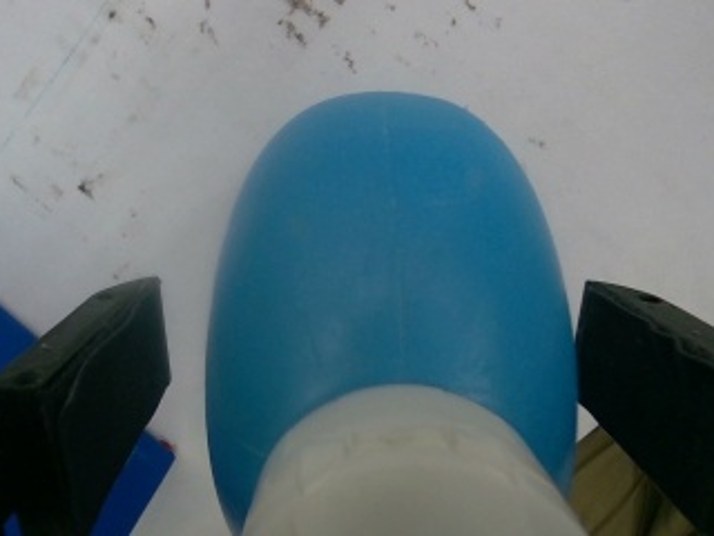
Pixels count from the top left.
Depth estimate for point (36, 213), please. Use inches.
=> 8.5
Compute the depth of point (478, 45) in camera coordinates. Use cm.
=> 20.8
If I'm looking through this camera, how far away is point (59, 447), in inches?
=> 2.4
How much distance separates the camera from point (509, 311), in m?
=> 0.082
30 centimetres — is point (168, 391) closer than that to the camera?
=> yes
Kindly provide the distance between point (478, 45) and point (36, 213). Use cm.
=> 21.3
